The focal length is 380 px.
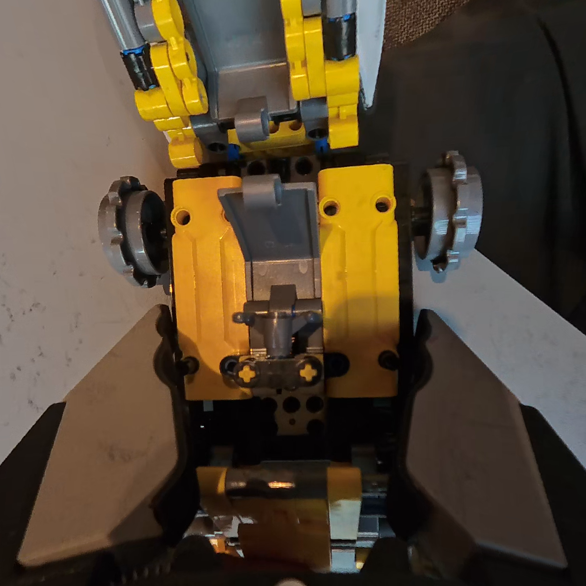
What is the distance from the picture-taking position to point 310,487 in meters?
0.09

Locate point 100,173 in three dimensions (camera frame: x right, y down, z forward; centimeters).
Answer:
(-8.4, -4.9, 17.3)

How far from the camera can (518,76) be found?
0.26 metres

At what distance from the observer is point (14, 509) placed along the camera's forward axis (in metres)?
0.06

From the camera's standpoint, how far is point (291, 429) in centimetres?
10.8

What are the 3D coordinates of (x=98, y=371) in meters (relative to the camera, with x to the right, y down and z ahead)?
(-0.050, 0.021, 0.096)

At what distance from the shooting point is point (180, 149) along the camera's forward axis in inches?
4.74

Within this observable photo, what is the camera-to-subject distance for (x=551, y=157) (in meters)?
0.25

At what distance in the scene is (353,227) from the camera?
115 millimetres

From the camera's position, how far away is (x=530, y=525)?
58 mm

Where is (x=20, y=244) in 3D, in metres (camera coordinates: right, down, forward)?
(-0.122, -0.019, 0.174)

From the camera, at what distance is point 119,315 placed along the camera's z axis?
0.547 feet
